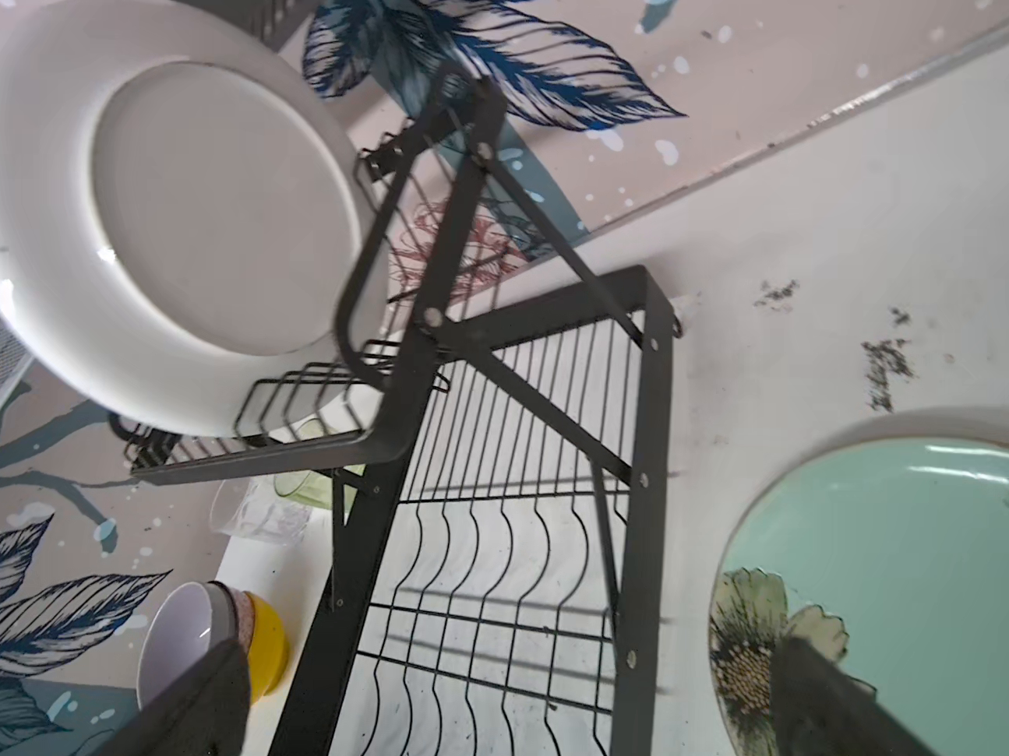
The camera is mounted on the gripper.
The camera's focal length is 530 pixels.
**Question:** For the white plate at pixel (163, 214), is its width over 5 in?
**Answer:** yes

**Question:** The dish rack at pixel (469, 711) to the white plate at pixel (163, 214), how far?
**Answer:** 13.7 in

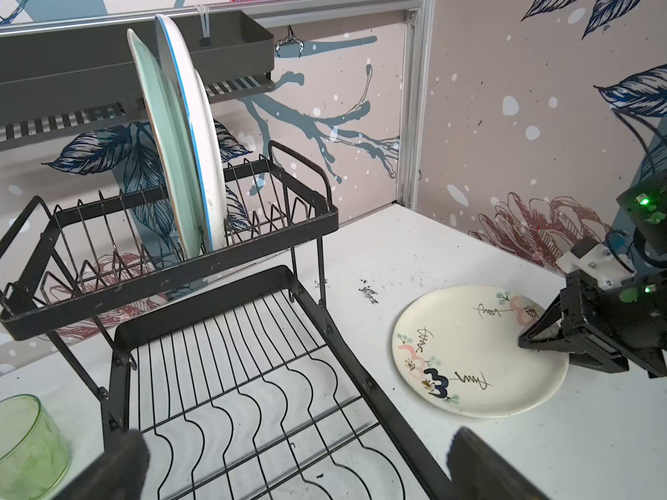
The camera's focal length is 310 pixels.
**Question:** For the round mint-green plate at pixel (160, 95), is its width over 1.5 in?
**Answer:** no

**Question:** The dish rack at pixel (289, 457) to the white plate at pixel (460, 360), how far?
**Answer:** 10.2 in

